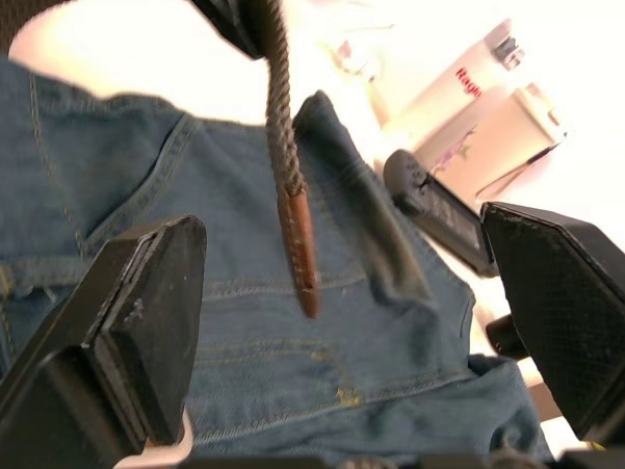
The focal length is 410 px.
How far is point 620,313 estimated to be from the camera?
0.200 feet

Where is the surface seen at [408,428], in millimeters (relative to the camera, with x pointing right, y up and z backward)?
(59, -121, -253)

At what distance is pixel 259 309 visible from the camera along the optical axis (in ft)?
0.793

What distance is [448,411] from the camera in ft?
0.901

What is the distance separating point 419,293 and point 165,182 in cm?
22.3

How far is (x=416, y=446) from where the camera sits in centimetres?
24.8

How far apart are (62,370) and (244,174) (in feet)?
0.872

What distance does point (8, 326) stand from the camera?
0.143 metres

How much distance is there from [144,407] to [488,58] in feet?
1.966

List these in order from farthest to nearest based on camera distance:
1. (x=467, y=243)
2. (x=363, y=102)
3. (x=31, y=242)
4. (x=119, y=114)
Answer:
(x=363, y=102)
(x=467, y=243)
(x=119, y=114)
(x=31, y=242)

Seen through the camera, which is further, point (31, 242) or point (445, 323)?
point (445, 323)

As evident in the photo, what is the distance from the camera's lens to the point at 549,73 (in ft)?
1.858

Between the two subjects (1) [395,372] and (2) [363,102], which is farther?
(2) [363,102]

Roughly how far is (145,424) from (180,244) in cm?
3.3

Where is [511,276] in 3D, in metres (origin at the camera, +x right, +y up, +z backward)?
(0.044, -0.009, -0.090)

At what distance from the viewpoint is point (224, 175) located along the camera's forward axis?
0.963ft

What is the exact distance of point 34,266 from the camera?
160 mm

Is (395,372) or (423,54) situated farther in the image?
(423,54)

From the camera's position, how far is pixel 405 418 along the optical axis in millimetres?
258

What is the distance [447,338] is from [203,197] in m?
0.241

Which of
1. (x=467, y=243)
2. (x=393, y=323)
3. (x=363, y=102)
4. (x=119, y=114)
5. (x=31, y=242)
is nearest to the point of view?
(x=31, y=242)

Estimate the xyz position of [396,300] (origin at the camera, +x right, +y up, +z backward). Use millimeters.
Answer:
(70, -54, -340)
